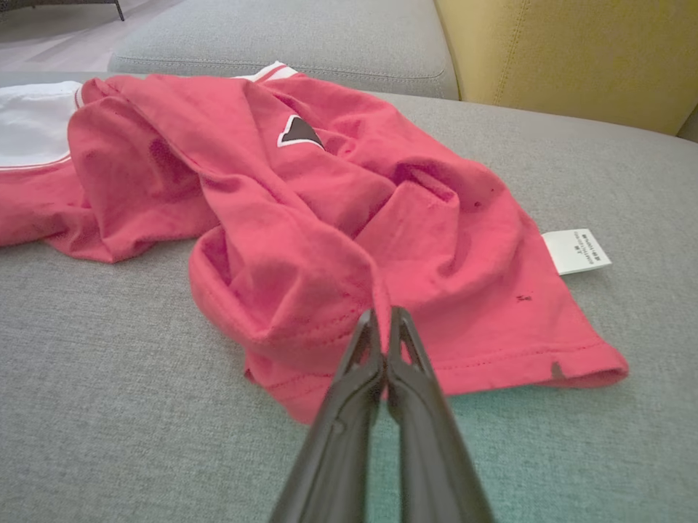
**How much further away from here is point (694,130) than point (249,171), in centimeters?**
approximately 30.8 centimeters

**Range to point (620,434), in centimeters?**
approximately 13.4 centimeters

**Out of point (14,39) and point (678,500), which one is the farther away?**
point (14,39)

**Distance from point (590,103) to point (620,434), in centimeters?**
approximately 49.0 centimeters

